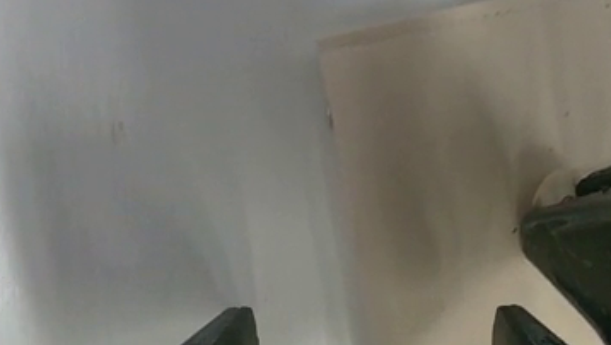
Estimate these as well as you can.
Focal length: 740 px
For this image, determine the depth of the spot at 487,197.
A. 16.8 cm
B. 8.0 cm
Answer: A
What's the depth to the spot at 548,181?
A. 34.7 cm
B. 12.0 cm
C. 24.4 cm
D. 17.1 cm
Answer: D
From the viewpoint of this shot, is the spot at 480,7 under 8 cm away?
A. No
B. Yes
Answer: A
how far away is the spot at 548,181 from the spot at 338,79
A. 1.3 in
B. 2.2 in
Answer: B
